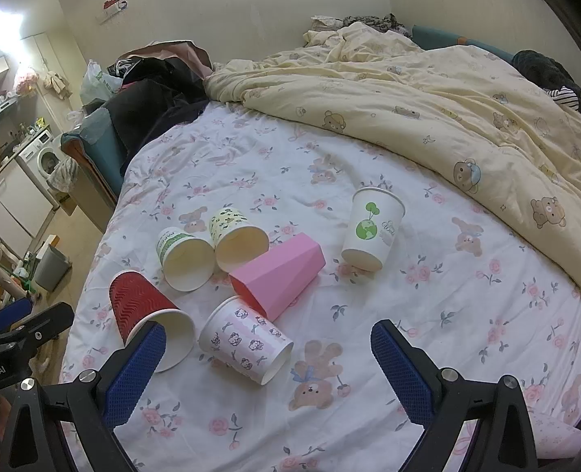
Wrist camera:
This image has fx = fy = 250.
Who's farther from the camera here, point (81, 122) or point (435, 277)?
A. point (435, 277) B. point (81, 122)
B
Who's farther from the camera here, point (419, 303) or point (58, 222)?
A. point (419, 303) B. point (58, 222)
B
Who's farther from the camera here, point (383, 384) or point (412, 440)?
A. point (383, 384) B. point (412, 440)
A
